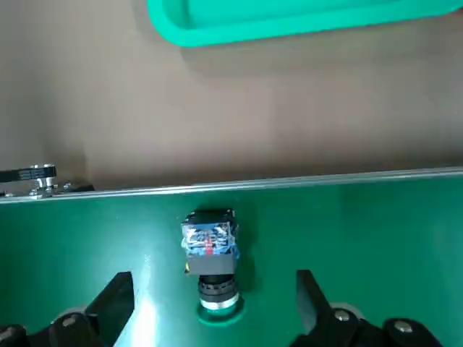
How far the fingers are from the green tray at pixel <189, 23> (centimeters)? 22.5
